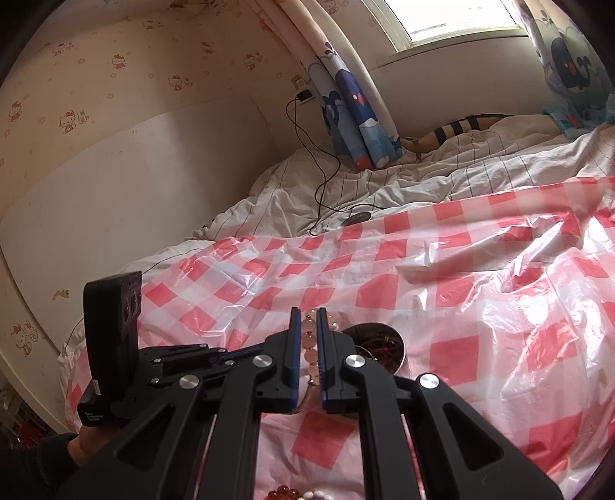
Judge whether the spot at pixel x=213, y=319 lies more than 20 cm away from the camera. Yes or no?

Yes.

Judge whether the spot at pixel x=330, y=460 lies more than 8.9 cm away from the camera. Yes or no?

Yes.

Judge whether the spot at pixel x=251, y=315 lies more than 30 cm away from the camera. Yes or no?

Yes.

Judge whether the spot at pixel x=409, y=292 lies more than 10 cm away from the camera. Yes or no?

Yes.

